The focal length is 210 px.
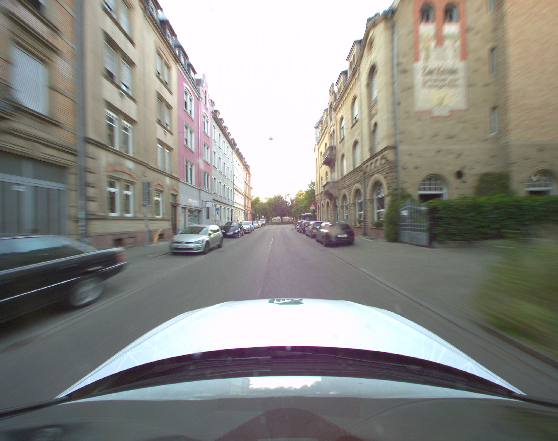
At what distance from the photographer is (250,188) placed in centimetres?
6551

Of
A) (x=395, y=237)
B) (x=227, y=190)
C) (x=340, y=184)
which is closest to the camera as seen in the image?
(x=395, y=237)

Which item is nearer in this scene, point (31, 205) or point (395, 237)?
point (31, 205)

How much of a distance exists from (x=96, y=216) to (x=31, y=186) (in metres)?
2.39

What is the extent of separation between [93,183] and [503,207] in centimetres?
1784

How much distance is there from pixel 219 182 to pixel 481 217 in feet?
95.1

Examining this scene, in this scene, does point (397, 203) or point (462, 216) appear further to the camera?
point (397, 203)

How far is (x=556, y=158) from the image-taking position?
11.7m

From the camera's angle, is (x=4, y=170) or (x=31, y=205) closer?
(x=4, y=170)

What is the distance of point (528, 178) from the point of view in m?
12.0

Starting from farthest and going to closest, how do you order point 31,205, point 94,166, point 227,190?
1. point 227,190
2. point 94,166
3. point 31,205

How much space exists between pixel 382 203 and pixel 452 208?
5912 millimetres

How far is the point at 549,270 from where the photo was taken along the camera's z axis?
300 cm

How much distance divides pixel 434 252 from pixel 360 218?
8.82m

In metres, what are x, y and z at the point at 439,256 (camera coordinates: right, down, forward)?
(5.67, 1.35, 7.56)

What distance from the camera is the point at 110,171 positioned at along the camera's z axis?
410 inches

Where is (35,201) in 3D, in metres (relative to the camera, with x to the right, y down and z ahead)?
(-8.86, -0.63, 7.49)

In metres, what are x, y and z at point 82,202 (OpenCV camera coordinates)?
(-8.55, -0.70, 8.93)

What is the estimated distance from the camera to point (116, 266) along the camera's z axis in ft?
15.5

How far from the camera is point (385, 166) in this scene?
41.1ft

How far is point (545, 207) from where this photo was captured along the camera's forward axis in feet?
29.0

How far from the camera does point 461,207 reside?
8.72 m

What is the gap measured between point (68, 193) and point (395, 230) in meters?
15.3
